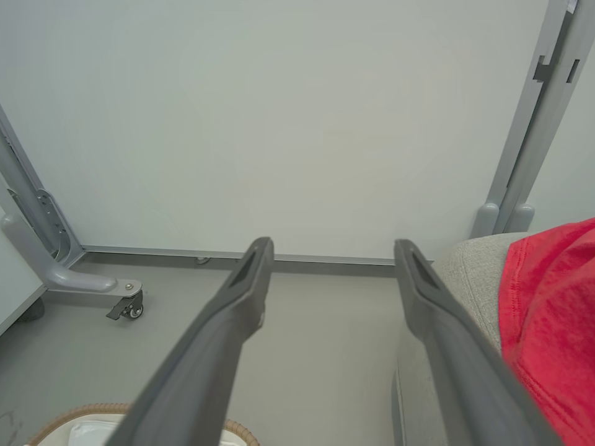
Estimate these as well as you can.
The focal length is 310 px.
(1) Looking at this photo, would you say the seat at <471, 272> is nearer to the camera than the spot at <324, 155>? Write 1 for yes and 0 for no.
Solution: 1
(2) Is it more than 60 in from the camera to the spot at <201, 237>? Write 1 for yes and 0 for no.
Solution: 0
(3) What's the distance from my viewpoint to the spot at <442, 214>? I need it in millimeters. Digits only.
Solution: 601
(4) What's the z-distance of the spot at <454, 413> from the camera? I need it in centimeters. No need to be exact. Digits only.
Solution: 6
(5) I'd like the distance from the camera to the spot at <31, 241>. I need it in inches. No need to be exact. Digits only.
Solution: 25
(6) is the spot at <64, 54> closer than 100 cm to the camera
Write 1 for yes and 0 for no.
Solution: 1
